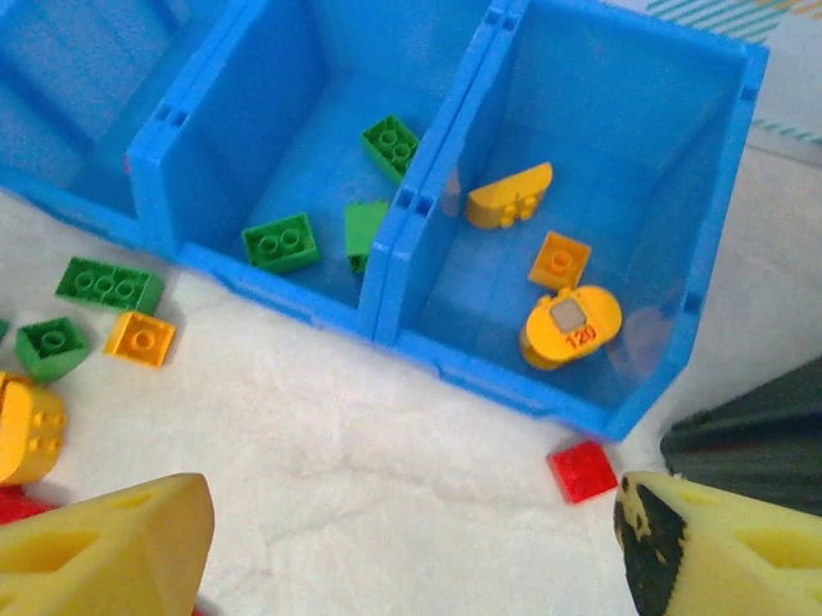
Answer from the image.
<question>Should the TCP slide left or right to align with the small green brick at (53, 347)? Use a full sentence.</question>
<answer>To reach the small green brick at (53, 347), the hand has to go left.</answer>
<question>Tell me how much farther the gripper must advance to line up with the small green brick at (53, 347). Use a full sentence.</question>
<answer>Measured along the approach axis, the fingertips are short of the small green brick at (53, 347) by 0.227 metres.</answer>
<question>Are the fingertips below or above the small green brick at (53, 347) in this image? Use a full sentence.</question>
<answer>The fingertips appear below the small green brick at (53, 347) in the image.</answer>
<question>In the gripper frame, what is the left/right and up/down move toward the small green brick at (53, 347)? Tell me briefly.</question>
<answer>Go 0.244 metres left and 0.102 metres down.</answer>
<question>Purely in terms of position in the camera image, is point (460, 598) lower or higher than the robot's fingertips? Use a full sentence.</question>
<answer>In the camera image, point (460, 598) appears lower than the robot's fingertips.</answer>
